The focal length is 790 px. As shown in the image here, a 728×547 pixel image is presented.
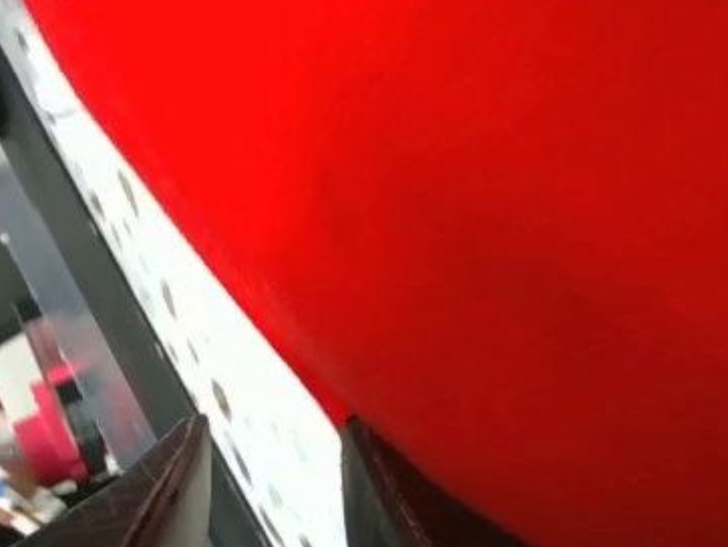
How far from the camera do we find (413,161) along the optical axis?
9.4cm

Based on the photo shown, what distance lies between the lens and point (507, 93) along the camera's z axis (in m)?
0.082

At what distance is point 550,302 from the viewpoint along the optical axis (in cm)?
8.8

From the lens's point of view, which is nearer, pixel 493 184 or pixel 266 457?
pixel 493 184

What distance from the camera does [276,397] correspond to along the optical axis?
21.2cm

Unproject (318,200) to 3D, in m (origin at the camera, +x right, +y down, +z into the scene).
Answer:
(-0.006, -0.010, 0.108)

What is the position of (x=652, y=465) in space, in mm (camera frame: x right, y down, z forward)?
(31, 21, 86)

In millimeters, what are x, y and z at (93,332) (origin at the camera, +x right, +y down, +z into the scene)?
(-168, 37, 476)

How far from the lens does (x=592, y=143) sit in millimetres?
77

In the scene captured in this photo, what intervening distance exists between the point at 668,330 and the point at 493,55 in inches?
1.25

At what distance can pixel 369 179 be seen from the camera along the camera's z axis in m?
0.101

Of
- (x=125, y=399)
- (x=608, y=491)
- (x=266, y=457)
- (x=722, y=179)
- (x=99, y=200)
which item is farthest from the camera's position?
(x=125, y=399)

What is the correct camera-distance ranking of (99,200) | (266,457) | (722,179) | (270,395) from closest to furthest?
1. (722,179)
2. (270,395)
3. (266,457)
4. (99,200)

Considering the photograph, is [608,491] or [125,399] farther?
[125,399]

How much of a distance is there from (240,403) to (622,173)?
196mm

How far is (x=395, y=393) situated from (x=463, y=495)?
1.7 cm

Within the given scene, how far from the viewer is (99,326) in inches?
17.60

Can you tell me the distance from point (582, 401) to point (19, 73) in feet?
1.153

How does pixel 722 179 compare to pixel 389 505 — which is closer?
pixel 722 179

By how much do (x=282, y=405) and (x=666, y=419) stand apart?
0.141 m

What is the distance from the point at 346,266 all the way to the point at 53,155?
0.300 m

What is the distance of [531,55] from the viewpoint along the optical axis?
0.259 ft

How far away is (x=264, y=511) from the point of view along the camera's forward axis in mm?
294
